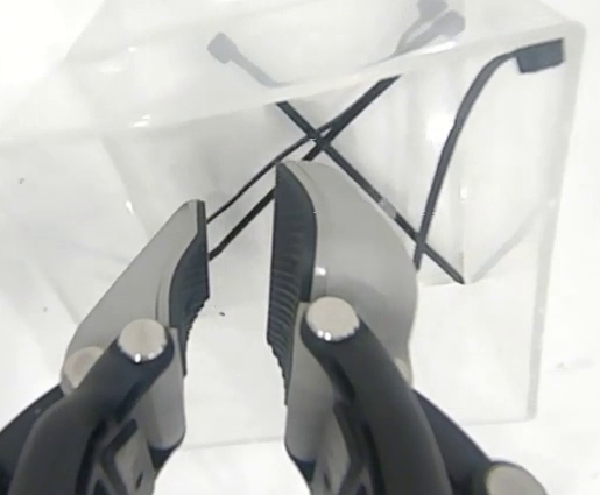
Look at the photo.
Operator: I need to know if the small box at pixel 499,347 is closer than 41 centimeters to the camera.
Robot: yep
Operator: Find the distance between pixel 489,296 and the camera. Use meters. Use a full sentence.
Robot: The depth of pixel 489,296 is 0.165 meters.
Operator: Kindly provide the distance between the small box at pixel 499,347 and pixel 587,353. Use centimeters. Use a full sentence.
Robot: The small box at pixel 499,347 and pixel 587,353 sit about 2.7 centimeters from each other.
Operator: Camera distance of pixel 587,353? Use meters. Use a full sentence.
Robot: Pixel 587,353 sits 0.183 meters from the camera.
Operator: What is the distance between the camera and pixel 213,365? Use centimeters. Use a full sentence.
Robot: Pixel 213,365 lies at roughly 18.2 centimeters from the camera.
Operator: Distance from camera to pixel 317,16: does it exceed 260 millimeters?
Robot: nope
